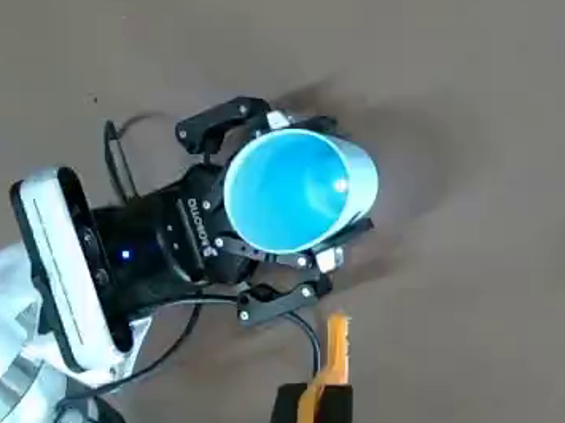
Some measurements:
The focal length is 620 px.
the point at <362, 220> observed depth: 14.7 in
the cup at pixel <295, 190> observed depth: 16.1 in
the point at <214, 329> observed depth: 19.7 in
